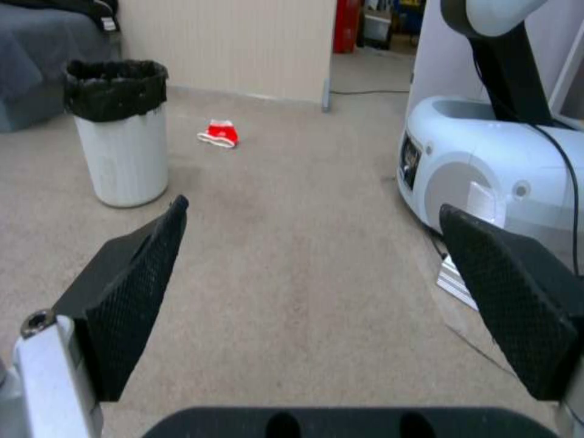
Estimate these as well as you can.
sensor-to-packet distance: 113.9 cm
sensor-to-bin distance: 71.1 cm
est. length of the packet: 13.0 cm
